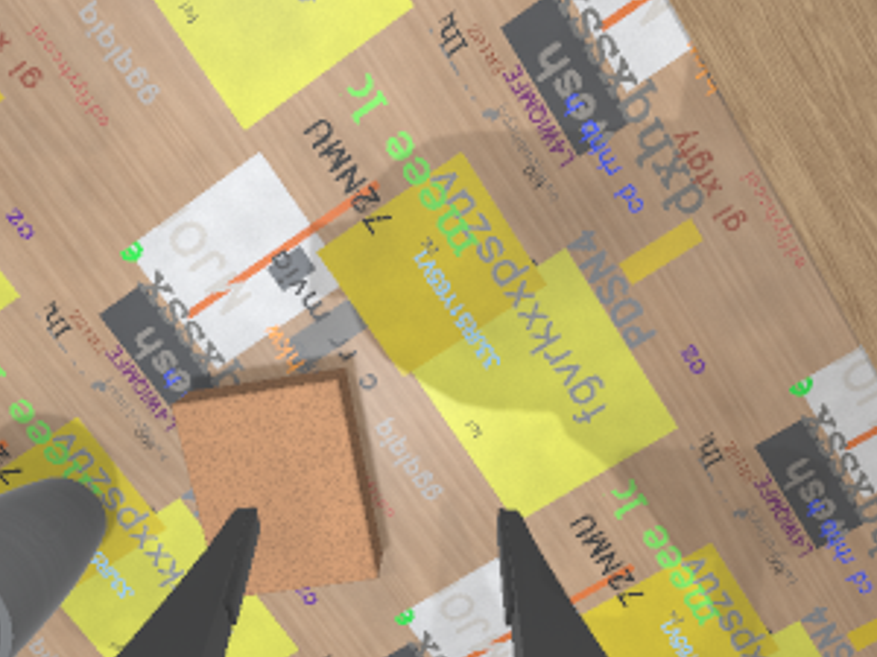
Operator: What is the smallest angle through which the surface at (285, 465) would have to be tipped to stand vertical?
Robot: 90 deg
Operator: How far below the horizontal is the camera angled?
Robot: 79 deg
